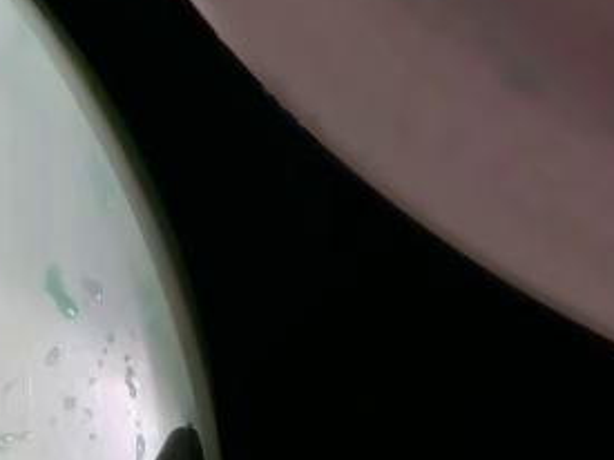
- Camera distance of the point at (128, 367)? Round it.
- The z-distance from the camera to the point at (128, 367) is 0.10 m.
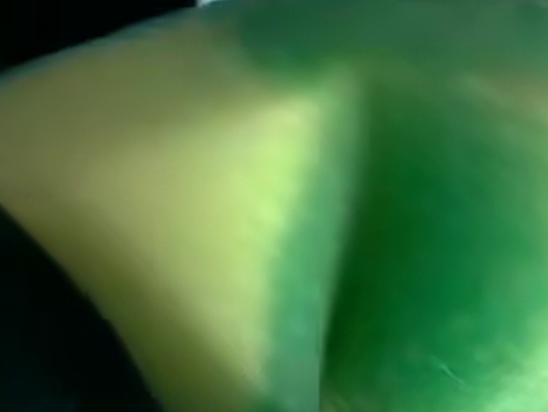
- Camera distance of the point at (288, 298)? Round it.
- The z-distance from the camera to the point at (288, 298) is 0.08 m.
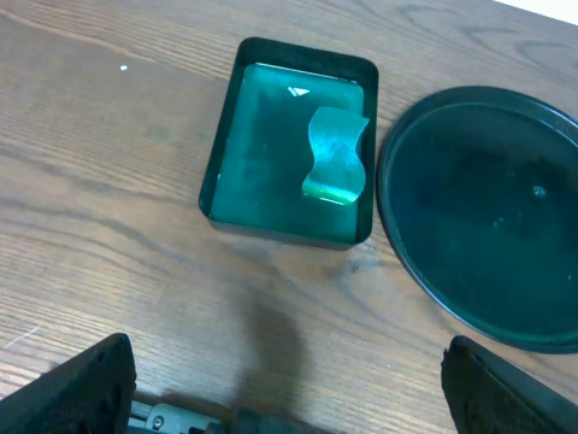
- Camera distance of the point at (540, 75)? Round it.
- The z-distance from the camera to the point at (540, 75) is 0.61 m.
